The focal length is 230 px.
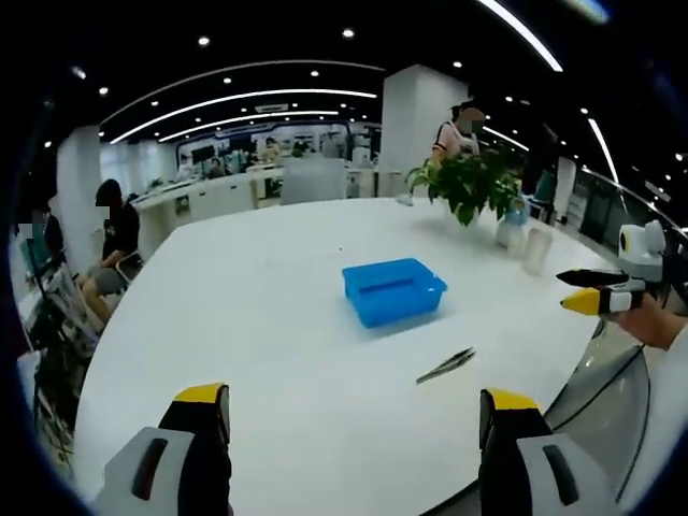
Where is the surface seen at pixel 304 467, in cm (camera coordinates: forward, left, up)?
(18.4, 5.7, -21.3)

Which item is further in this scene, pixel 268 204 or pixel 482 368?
pixel 268 204

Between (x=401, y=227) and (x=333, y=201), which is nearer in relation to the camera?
(x=401, y=227)

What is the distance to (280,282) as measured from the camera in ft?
1.600

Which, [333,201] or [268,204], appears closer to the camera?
[333,201]

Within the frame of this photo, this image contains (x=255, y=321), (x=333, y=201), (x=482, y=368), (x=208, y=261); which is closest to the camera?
(x=482, y=368)

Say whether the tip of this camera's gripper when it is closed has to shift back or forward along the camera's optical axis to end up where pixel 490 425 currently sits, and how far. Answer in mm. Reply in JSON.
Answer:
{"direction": "back", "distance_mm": 52}

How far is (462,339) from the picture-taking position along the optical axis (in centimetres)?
35.7

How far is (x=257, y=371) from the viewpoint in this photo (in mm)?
293

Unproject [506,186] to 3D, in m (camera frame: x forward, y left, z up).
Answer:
(0.600, -0.512, 0.307)

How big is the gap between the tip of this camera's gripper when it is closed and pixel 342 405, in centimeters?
18.1

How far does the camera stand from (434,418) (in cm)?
23.9

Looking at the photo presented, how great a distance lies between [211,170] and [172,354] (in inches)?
192.18

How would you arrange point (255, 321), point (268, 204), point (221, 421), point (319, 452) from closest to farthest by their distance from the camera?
point (221, 421) → point (319, 452) → point (255, 321) → point (268, 204)

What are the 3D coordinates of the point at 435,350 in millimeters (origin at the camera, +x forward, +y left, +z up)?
(338, -130, -119)

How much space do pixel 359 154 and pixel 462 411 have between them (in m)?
3.278

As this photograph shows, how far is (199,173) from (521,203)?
5183 mm

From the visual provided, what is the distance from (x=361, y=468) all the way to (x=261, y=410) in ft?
0.478

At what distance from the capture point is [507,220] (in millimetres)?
681

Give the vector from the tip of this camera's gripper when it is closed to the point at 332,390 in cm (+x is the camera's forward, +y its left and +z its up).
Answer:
(16.2, 3.4, -9.4)

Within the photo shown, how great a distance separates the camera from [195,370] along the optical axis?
0.898ft

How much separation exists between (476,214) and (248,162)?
4829 millimetres

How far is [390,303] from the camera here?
0.364 m

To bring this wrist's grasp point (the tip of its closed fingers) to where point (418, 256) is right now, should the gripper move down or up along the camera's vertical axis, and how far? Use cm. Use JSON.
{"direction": "up", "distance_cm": 11.6}

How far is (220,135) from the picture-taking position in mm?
3706

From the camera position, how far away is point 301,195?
1454 millimetres

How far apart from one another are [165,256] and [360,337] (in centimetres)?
73.9
